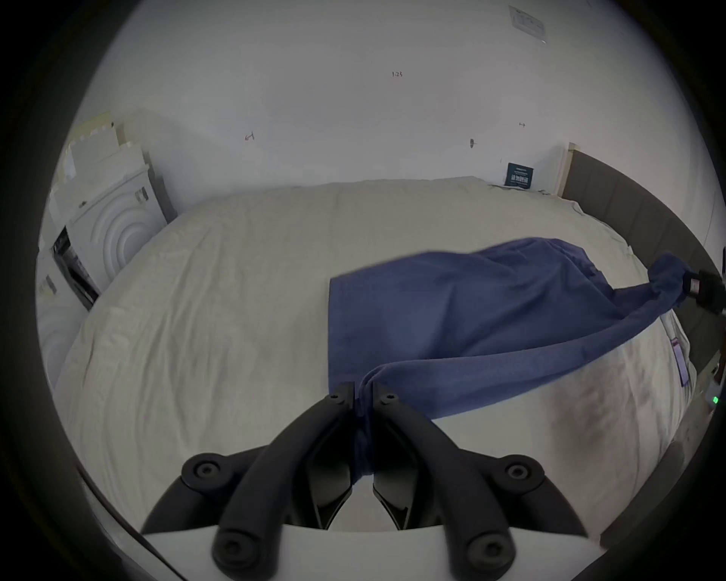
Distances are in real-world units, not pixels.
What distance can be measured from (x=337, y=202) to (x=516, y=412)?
0.64m

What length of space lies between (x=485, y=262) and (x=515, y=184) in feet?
2.99

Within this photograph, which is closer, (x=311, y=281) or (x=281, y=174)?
(x=311, y=281)

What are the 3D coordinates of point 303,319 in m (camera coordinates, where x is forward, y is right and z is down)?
(0.292, -0.085, 0.040)

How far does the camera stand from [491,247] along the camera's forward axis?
0.40m

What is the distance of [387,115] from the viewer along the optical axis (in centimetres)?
67.3

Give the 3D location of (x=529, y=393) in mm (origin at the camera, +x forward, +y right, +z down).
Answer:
(193, 205, 127)

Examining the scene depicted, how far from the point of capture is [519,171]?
0.79 m

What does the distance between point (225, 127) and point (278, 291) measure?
3.030 ft

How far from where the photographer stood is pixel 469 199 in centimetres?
60.9

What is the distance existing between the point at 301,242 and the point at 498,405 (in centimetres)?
44.5

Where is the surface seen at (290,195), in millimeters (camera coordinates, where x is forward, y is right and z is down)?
(703, -265, -349)

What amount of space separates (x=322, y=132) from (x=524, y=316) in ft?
3.03

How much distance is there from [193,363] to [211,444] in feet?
0.41

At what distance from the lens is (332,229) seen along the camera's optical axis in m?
0.47

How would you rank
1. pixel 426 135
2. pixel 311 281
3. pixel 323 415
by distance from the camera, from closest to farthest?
pixel 323 415, pixel 311 281, pixel 426 135

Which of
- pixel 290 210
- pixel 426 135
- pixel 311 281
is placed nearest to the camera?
pixel 311 281

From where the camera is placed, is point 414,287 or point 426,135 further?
point 426,135

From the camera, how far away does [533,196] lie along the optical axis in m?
0.70

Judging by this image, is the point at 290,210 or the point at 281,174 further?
the point at 281,174

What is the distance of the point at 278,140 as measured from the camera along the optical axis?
0.72 metres

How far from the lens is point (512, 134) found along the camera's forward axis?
0.67 metres

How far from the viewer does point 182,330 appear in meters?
0.28
